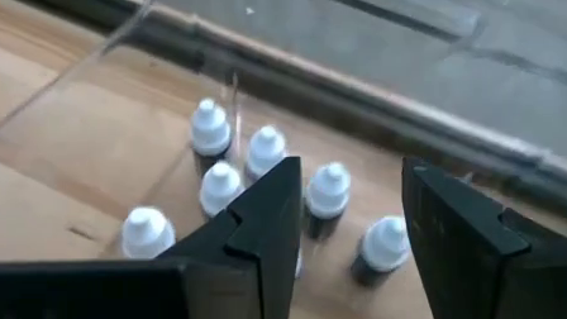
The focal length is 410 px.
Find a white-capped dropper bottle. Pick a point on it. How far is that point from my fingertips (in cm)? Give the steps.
Where the fingertips would meet: at (356, 172), depth ≈ 10.9 cm
White-capped dropper bottle: at (222, 185), depth ≈ 16.3 cm
Forward = object depth - fingertip depth = 16.3 - 10.9 = 5.4 cm
Right of the fingertips ≈ -4.8 cm
Down from the fingertips ≈ 1.5 cm
Straight-line distance = sqrt(forward^2 + right^2 + down^2) = sqrt(5.4^2 + (-4.8)^2 + 1.5^2) = 7.4 cm
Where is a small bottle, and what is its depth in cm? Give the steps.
Location: (381, 257)
Edges: (365, 235), (397, 267)
Apparent span = sqrt((397 - 365)^2 + (267 - 235)^2) = 45 px
True span ≈ 1.8 cm
Depth = focal length * true span / apparent span = 410 * 1.8 / 45 = 16.4 cm
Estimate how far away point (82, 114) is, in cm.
22.2
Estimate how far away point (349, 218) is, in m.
0.205
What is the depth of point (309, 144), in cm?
22.9
